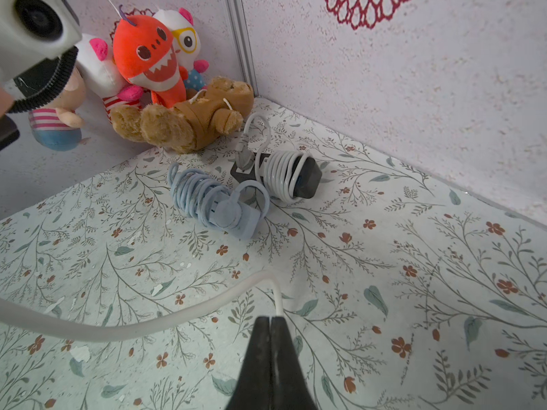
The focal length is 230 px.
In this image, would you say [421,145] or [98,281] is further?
[421,145]

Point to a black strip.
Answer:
[286, 175]

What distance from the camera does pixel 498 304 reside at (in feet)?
0.781

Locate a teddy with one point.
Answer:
(186,117)

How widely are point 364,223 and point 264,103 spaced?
0.461 meters

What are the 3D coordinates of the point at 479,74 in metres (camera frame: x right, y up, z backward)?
(0.268, 0.159, -0.299)

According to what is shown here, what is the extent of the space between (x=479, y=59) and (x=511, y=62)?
1.25 inches

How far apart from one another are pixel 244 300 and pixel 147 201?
0.286 meters

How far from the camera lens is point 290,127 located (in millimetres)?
538

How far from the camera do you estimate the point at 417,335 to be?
0.232m

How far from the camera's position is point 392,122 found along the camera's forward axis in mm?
418

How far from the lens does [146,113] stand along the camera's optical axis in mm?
375

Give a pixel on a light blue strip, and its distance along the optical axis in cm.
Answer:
(215, 206), 34.1 cm

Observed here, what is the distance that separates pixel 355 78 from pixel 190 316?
1.507ft

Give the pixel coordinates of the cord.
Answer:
(123,328)

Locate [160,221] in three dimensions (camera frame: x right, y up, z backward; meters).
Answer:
(-0.199, -0.026, -0.400)

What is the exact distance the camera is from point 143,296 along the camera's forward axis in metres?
0.308

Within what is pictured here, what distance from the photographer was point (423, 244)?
0.294 m

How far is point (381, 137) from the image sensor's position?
17.76 inches

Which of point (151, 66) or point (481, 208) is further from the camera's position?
point (151, 66)

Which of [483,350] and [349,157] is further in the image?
[349,157]
